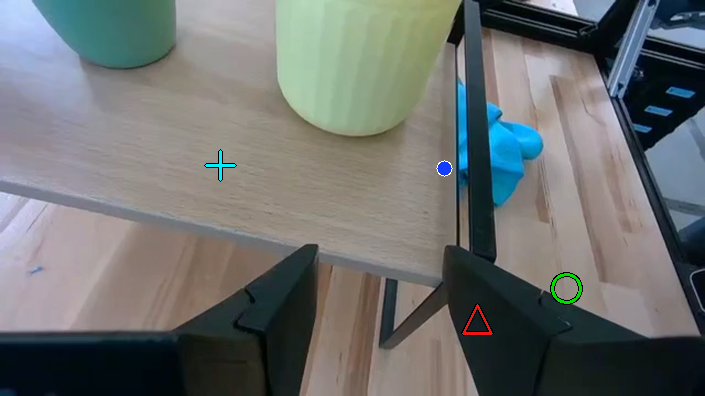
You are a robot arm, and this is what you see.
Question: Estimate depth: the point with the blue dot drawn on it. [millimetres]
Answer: 203 millimetres

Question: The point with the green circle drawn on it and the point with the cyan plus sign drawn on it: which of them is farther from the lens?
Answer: the point with the green circle drawn on it

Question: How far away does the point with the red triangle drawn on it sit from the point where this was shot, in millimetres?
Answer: 84 millimetres

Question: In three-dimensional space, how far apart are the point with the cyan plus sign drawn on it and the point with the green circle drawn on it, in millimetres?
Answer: 336 millimetres

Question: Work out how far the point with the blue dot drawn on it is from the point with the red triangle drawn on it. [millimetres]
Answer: 130 millimetres

